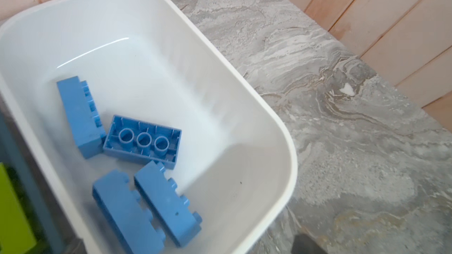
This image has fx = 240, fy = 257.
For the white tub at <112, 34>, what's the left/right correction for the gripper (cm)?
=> Best guess: 8.6cm left.
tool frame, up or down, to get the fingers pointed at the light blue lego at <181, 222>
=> You'd move down.
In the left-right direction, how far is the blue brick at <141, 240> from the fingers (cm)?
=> 3.3cm left, roughly.
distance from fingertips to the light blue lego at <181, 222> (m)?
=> Approximately 0.080m.
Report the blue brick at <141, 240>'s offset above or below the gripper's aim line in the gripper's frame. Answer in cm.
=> It's 5.5cm down.
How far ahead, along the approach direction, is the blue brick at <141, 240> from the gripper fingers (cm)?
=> The blue brick at <141, 240>: 4.4cm.
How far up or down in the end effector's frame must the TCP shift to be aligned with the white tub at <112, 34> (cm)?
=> The gripper should go 4.2cm up.
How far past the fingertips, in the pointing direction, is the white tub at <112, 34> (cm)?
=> I'd say 20.9cm.
